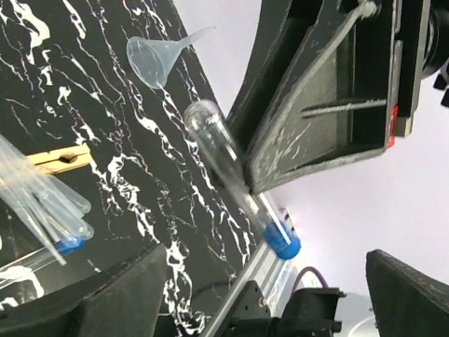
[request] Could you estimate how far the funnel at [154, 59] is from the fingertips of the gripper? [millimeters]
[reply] 391 mm
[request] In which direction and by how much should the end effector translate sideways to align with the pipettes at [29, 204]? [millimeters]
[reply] left: 164 mm
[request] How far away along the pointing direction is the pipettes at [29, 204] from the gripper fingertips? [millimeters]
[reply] 80 mm
